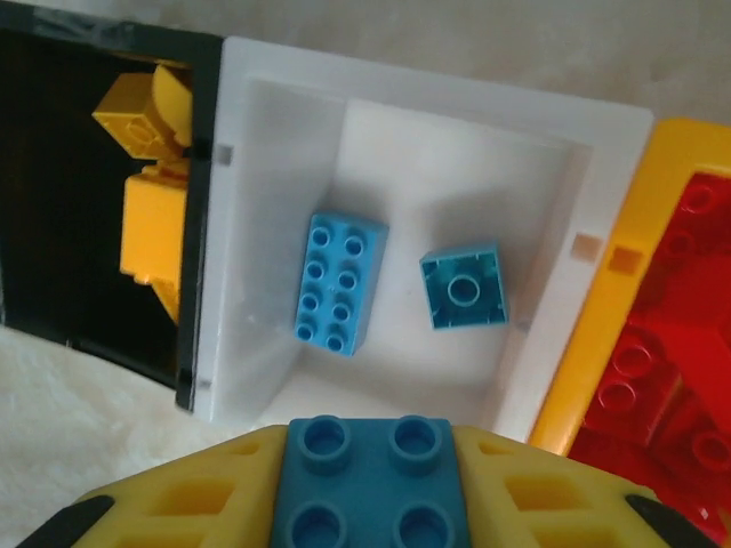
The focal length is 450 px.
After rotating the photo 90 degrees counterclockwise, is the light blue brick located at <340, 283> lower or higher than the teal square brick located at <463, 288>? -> Lower
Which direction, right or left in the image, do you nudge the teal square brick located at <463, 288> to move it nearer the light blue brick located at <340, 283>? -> Left
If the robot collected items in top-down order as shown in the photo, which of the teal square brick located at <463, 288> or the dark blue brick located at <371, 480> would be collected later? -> The dark blue brick
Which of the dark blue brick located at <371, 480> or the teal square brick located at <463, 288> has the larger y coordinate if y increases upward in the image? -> The teal square brick
